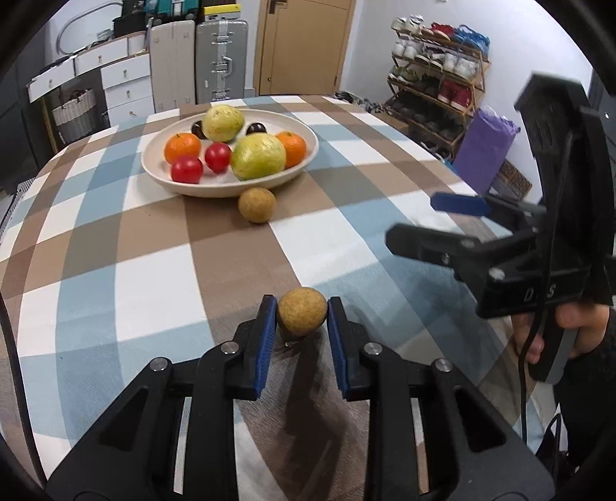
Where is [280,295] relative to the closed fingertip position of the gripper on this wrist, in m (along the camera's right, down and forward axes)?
(-0.014, -0.001, 0.019)

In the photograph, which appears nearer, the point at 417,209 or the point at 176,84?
the point at 417,209

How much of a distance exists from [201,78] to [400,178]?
171.4 cm

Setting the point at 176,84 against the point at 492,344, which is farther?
the point at 176,84

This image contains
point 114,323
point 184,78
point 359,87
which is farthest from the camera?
point 359,87

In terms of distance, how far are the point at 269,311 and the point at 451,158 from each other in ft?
5.37

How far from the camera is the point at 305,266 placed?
16.8 centimetres

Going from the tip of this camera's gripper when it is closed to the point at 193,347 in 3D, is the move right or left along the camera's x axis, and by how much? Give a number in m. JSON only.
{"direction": "left", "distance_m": 0.063}

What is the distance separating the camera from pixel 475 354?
5.08 inches

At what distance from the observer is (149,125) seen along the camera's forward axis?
1.039ft

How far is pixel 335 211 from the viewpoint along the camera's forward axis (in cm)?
21.1

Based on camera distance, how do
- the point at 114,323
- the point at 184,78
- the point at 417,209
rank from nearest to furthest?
the point at 114,323
the point at 417,209
the point at 184,78

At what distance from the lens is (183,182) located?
0.19 metres

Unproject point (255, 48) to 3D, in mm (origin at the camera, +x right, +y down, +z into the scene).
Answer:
(-463, -1920, 1735)

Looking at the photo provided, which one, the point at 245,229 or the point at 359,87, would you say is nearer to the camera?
the point at 245,229

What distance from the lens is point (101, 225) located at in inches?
6.42

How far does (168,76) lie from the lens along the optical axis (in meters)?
1.16

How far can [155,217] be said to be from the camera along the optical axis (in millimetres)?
180

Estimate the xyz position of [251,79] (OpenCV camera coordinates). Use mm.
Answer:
(-522, -1682, 1992)

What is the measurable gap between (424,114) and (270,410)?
1.87 meters

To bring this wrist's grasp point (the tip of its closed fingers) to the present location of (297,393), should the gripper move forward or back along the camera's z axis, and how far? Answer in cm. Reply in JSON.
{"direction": "back", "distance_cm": 2.1}

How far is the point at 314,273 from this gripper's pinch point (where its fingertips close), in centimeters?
3.8

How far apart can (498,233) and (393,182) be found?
169 mm

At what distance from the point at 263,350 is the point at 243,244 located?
4.07 inches

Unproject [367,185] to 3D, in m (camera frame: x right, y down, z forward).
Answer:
(0.073, -0.063, 0.251)

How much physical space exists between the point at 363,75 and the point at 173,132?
2701 mm

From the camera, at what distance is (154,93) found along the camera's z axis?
1.20 meters
